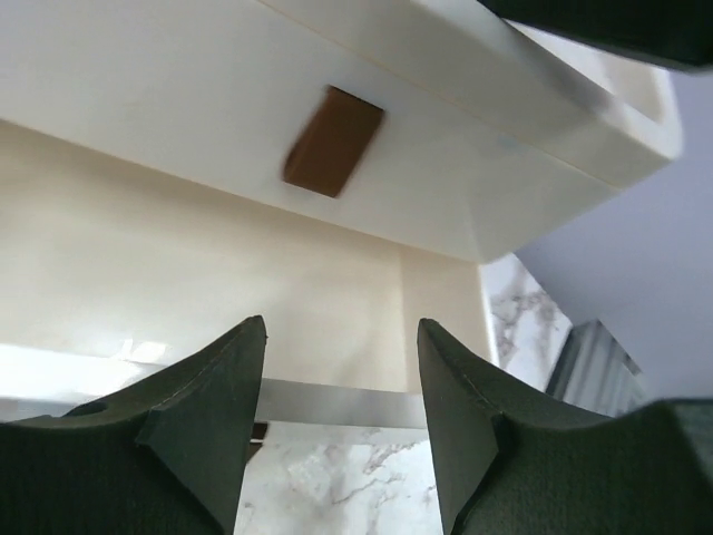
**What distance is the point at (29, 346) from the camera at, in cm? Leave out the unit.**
17.8

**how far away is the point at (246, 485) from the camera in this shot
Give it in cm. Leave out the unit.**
27.0

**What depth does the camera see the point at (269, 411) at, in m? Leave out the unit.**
0.143

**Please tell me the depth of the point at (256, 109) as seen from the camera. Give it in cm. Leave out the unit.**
13.0

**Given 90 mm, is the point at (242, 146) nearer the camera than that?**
no

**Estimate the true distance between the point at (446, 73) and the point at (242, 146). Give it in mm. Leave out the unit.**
68

